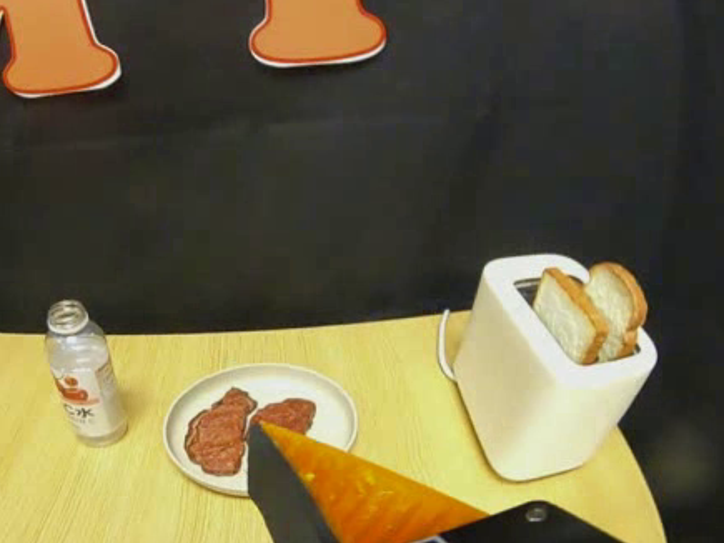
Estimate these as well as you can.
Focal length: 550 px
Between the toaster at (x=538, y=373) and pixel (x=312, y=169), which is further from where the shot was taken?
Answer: pixel (x=312, y=169)
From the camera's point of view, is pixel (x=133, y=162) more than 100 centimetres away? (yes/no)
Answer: No.
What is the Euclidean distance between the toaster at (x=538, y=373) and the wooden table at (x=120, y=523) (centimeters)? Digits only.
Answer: 38.8
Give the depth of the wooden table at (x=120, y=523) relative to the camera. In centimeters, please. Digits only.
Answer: 40.9
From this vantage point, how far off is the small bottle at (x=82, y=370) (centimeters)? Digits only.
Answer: 42.8
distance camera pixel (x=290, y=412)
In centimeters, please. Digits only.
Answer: 55.7
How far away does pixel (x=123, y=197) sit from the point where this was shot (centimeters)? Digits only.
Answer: 61.8
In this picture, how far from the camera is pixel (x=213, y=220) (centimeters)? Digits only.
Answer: 66.3
